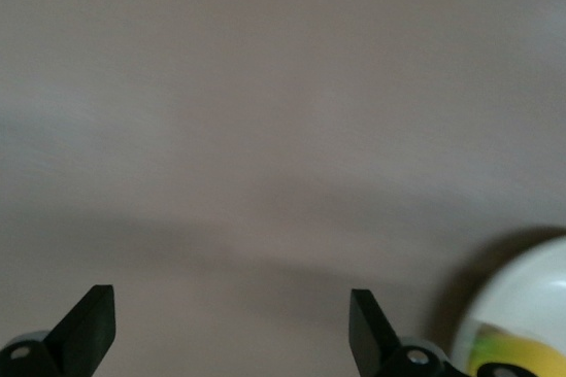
**From the jaws, how far left or right is the plate at (543, 287)? Report lengths in cm. Use signs: + is right.**
+20.1

